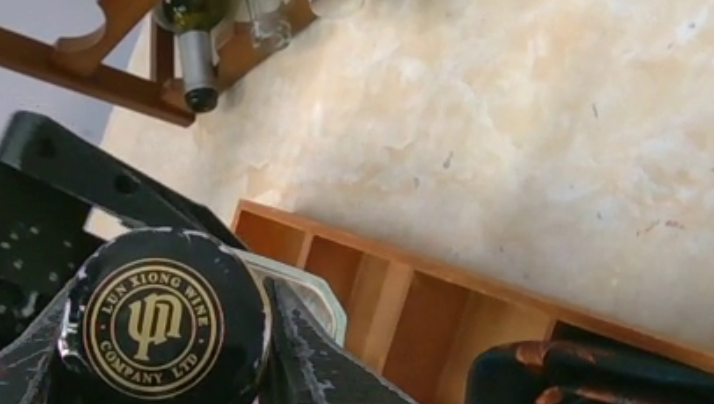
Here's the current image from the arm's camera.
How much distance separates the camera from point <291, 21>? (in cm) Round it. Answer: Looks like 60 centimeters.
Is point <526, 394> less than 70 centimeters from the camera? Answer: yes
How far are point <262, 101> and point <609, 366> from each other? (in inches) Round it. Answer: ~16 inches
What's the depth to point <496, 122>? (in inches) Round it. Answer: That's 18 inches.
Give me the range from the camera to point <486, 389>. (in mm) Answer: That's 328 millimeters.
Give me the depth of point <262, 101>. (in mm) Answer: Looks like 631 millimeters.
